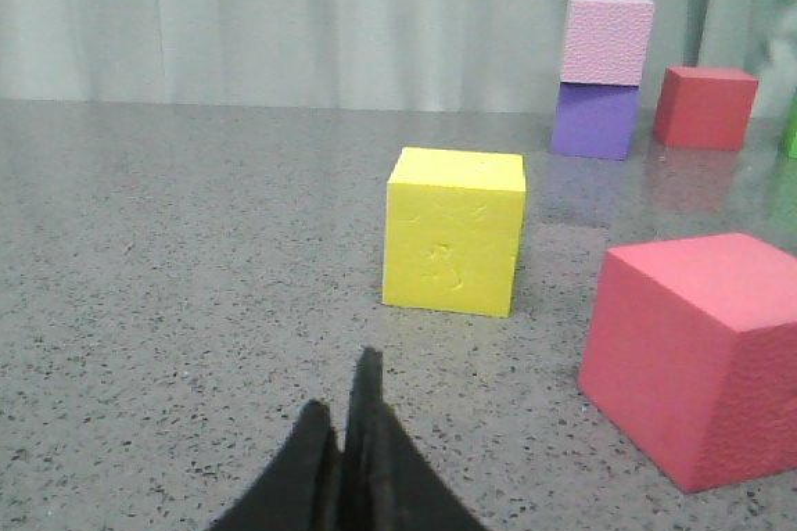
* **the yellow cube distance to camera (centimeters):** 30.3
* **true width of the yellow cube (centimeters):** 6.1
